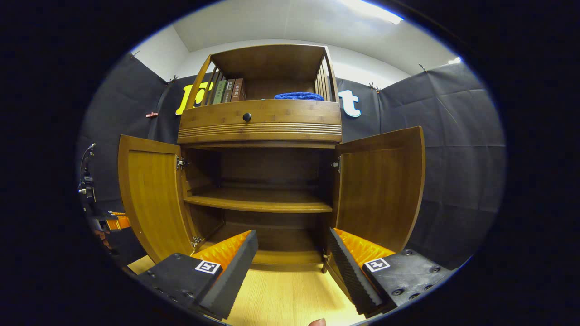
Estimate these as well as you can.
**Question:** Could you figure out which of the point at (203, 169) and the shoe cabinet located at (260, 122) is farther away?
**Answer:** The point at (203, 169) is further away.

**Question:** Could you figure out which of the point at (268, 218) and the point at (379, 148) is farther away?
**Answer:** The point at (268, 218) is further away.

**Question:** Could you figure out which of the point at (268, 93) and the point at (214, 96) is farther away?
**Answer:** The point at (268, 93) is further away.

**Question:** Could you figure out which of the point at (282, 240) and the point at (181, 194) is farther away?
**Answer:** The point at (282, 240) is further away.

**Question:** Tell me the distance between the point at (282, 240) and the shoe cabinet located at (260, 122).
**Answer:** About 62.1 cm, straight-line.

